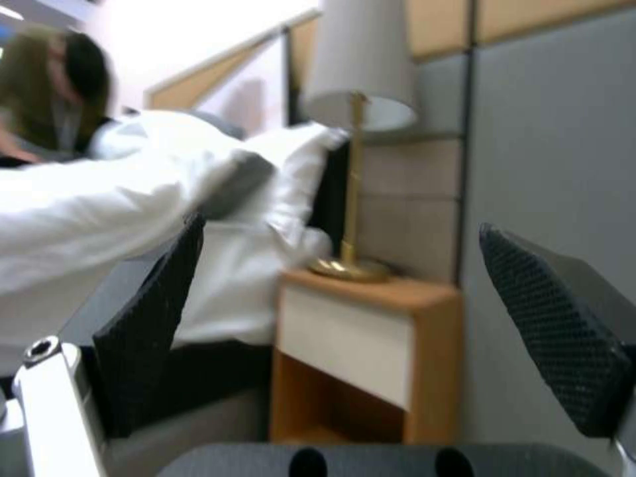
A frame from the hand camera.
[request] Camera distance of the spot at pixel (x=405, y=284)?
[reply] 80.9cm.
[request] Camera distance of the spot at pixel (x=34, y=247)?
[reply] 46.6cm.
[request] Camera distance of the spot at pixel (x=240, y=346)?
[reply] 81.5cm.
